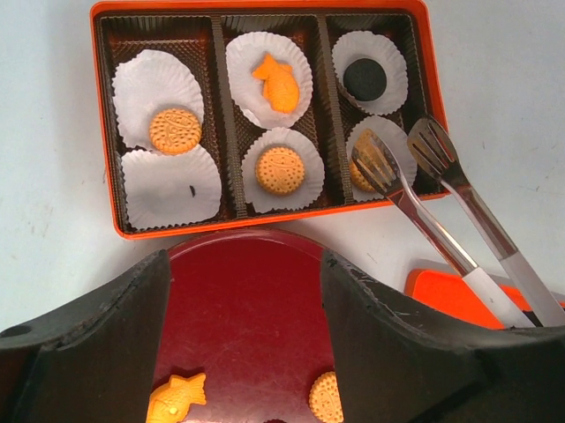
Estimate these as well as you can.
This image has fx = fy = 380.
1. gripper has to go left to reach the fish-shaped cookie @ (273, 72)?
A) Yes B) No
B) No
2. How far across, left or right, is the round tan cookie @ (175, 125) from the jaws?
A) left: 6.6 centimetres B) right: 6.6 centimetres
A) left: 6.6 centimetres
3. Does the orange box @ (187, 28) lie closer than 46 centimetres to the tips of the claw?
A) Yes B) No
A) Yes
4. what's the forward distance to the fish-shaped cookie @ (273, 72) from the fingertips along the approach axis
A) 94.8 centimetres B) 27.0 centimetres C) 50.6 centimetres
B) 27.0 centimetres
5. In this image, is the dark red plate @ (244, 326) less than 34 centimetres from the tips of the fingers?
A) Yes B) No
A) Yes
6. how far do the fingers have to go forward to get to the round tan cookie @ (175, 125)
A) 20.6 centimetres B) 33.9 centimetres
A) 20.6 centimetres
